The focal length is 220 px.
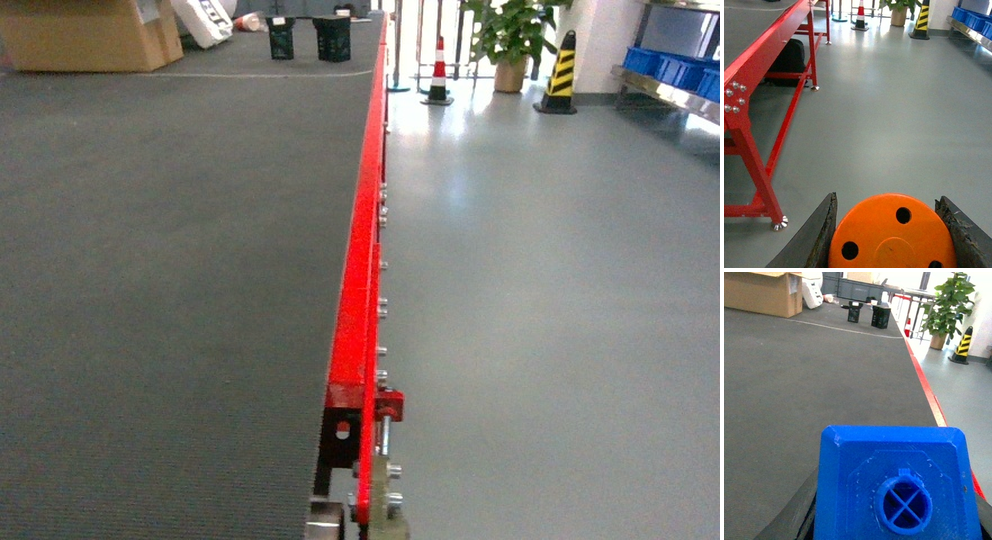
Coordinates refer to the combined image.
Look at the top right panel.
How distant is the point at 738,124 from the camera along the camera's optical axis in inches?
24.80

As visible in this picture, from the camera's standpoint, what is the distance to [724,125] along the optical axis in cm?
56.3

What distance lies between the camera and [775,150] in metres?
1.331

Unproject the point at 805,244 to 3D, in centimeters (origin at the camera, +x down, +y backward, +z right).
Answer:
(3.4, -6.8, -1.6)

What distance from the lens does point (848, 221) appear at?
0.078 m

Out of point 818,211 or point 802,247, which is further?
point 818,211

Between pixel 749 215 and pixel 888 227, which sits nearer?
pixel 888 227

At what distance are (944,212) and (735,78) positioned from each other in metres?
0.664

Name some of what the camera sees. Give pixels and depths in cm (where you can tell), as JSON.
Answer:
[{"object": "orange cap", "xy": [892, 234], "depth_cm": 7.4}, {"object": "floor", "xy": [907, 111]}]

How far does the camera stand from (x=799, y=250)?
0.217ft

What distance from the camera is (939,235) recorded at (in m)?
0.076

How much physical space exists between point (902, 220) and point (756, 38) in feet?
3.100

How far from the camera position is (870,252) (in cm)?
7.2

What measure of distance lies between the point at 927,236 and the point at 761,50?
881mm

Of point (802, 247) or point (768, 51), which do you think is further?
point (768, 51)

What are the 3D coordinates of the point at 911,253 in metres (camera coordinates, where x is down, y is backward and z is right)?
(0.039, -0.072, 0.018)

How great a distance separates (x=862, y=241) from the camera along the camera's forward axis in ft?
0.241
